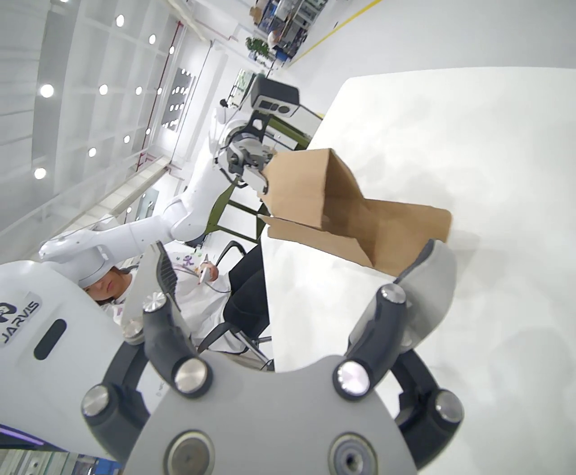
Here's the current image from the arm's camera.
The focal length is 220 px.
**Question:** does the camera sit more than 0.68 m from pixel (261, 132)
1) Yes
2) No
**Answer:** 2) No

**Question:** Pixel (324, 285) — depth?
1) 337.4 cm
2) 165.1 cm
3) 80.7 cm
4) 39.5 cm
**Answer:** 4) 39.5 cm

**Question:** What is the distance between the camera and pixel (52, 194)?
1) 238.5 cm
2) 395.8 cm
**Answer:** 2) 395.8 cm

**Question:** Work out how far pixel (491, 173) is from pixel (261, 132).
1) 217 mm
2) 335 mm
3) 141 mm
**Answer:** 2) 335 mm

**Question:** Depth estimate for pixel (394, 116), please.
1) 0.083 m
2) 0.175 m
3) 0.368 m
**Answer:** 3) 0.368 m

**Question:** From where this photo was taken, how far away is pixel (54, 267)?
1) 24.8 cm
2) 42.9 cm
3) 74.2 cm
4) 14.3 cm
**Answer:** 2) 42.9 cm

